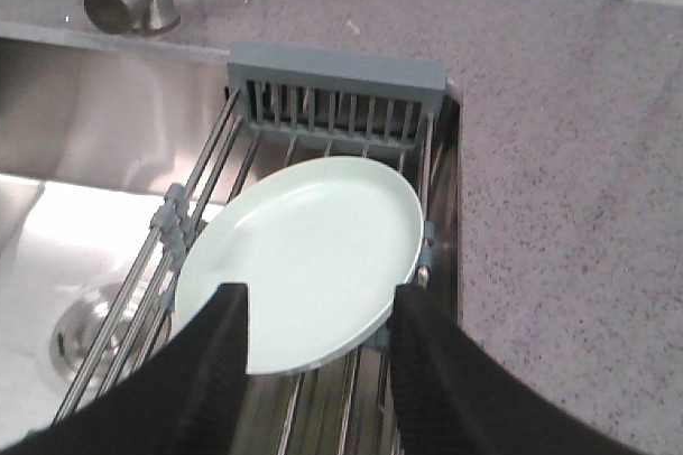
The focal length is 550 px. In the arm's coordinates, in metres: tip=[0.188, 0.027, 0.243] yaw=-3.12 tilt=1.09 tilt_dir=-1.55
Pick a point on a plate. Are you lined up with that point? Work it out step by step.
Plate: pixel (307, 253)
Going straight down, the gripper lands: below the image
Gap right in the image ≈ -0.009 m
Gap up in the image ≈ 0.154 m
Image right, in the arm's axes = (cos(yaw), sin(yaw)) = (cos(-3.12), sin(-3.12)) = (-1.000, -0.022)
Image up, in the arm's axes = (-sin(yaw), cos(yaw)) = (0.022, -1.000)
Move = gap right * image right + gap up * image up = -0.009 * (-1.000, -0.022) + 0.154 * (0.022, -1.000) = (0.012, -0.154) m
Target = tip + move = (0.188, 0.027) + (0.012, -0.154) = (0.200, -0.127) m
Distance to move = sqrt(0.012^2 + (-0.154)^2) = 0.154 m
Lined up (within 0.02 m)? 0.154 >= 0.02, so no
